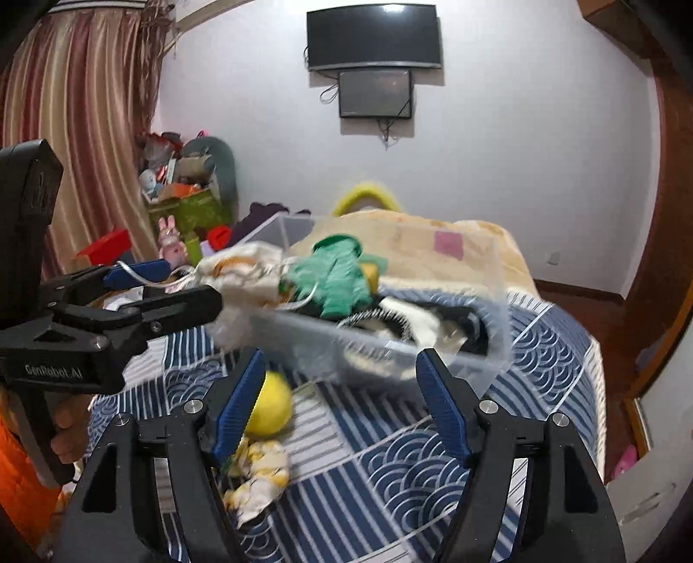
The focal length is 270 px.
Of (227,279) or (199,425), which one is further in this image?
(227,279)

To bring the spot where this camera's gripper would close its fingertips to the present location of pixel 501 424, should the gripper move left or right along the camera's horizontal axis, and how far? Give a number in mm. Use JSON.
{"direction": "right", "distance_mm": 49}

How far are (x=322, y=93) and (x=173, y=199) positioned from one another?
3.436 feet

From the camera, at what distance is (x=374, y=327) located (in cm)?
20.2

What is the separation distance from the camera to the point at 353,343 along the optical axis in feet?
0.53

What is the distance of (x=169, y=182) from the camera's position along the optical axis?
1387 mm

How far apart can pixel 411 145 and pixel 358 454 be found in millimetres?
1471

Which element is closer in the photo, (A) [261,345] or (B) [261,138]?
(A) [261,345]

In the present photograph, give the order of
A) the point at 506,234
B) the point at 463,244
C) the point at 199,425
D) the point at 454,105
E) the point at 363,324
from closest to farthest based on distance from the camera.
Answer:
the point at 199,425
the point at 363,324
the point at 463,244
the point at 506,234
the point at 454,105

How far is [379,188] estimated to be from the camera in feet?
4.79

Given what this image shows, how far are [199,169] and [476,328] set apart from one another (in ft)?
5.84

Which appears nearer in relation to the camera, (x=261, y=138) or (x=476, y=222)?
(x=476, y=222)

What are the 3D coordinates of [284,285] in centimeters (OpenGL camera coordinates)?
(-4.1, 0.2, -20.1)

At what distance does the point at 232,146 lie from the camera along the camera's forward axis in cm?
150.7

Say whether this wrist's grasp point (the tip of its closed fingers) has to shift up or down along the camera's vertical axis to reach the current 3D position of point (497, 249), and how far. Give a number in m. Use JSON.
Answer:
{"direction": "up", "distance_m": 0.071}

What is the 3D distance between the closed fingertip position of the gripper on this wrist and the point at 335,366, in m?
0.06

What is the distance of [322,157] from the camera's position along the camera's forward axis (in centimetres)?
143.9

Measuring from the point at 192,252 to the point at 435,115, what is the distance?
1.36 metres

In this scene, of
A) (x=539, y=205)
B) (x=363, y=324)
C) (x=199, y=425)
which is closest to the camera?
(x=199, y=425)

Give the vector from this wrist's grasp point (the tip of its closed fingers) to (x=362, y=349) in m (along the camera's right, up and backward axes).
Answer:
(0.013, -0.001, -0.032)

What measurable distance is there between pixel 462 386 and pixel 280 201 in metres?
1.74

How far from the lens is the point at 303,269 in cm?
24.1

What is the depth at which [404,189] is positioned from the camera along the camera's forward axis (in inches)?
55.89

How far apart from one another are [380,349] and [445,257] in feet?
0.52

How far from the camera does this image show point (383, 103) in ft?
3.70

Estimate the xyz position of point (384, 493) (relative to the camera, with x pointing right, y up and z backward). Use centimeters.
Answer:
(3.0, -13.6, -13.7)

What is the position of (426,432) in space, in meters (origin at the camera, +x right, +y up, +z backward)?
(0.063, -0.104, -0.165)
